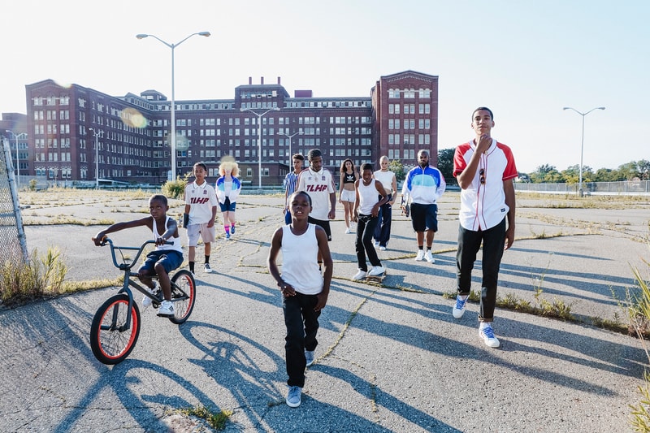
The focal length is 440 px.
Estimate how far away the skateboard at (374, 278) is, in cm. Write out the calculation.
Edges: (365, 278), (386, 276)
Physical span ≈ 31.4 cm
Span in pixels = √((386 - 365)² + (278 - 276)²) = 21 px
Distance = focal length · physical span / span in pixels = 440 · 31.4 / 21 = 657.9 cm
